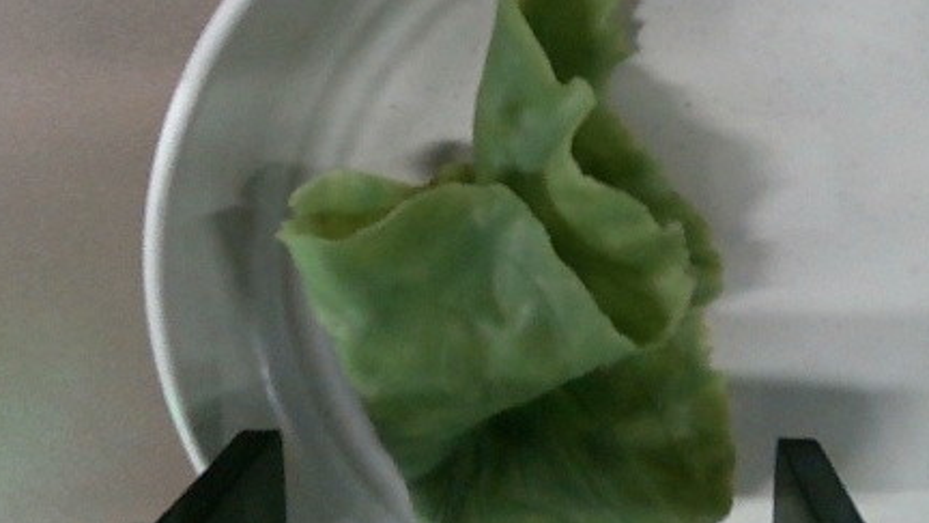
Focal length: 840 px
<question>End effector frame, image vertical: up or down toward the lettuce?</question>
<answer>up</answer>
